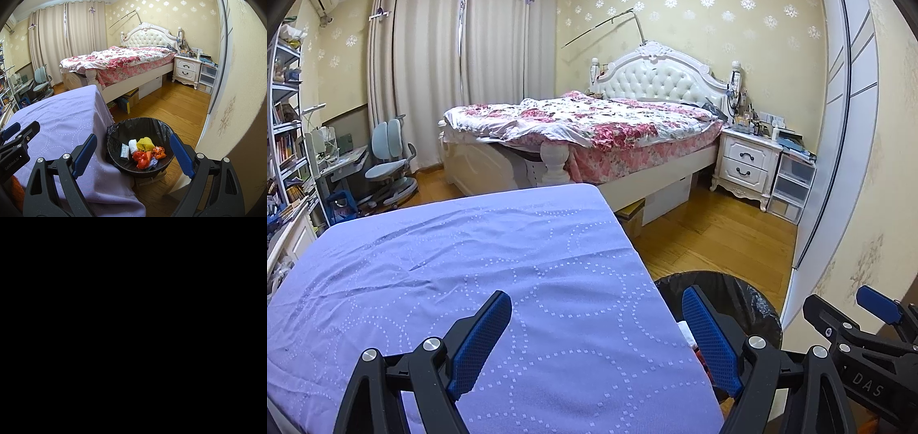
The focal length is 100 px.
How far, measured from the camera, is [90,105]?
1.162 feet

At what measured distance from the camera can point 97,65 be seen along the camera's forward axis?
714mm

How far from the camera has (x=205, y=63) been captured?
1.319 meters

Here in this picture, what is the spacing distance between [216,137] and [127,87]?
3.294ft

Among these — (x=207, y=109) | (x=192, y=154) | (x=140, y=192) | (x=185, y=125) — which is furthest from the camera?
(x=207, y=109)

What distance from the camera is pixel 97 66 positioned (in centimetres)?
71.5

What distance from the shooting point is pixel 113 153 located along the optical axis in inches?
13.53

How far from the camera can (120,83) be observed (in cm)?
103.3

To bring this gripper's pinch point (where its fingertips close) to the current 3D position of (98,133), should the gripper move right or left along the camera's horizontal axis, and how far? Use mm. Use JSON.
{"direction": "left", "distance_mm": 118}

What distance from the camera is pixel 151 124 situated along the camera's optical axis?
465 millimetres

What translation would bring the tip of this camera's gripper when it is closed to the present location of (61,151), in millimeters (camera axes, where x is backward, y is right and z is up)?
(-68, -187, -73)

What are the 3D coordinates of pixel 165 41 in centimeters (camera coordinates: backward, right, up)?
(-189.5, 70.6, 149.7)

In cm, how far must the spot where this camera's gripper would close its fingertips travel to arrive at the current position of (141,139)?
32.8

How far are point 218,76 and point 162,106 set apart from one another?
3.124ft

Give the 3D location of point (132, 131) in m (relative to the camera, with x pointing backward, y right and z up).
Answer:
(-0.462, -0.005, -0.107)

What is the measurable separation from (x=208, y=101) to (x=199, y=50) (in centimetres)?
110.5

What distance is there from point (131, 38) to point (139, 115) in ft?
7.880

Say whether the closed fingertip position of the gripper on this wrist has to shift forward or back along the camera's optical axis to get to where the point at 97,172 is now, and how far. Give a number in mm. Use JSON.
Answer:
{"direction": "forward", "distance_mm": 41}

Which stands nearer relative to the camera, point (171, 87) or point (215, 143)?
point (215, 143)

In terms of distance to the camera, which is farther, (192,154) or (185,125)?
(185,125)

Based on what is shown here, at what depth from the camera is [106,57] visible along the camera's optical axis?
3.355 ft

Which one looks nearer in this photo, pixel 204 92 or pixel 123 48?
pixel 204 92

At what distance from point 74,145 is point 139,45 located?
2.808 metres

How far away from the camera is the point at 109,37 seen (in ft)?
9.464

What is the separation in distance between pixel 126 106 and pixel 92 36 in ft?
9.217

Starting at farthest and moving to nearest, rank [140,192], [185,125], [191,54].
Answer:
[191,54]
[185,125]
[140,192]

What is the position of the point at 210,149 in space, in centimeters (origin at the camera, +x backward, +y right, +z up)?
(-25.4, 25.9, -14.2)
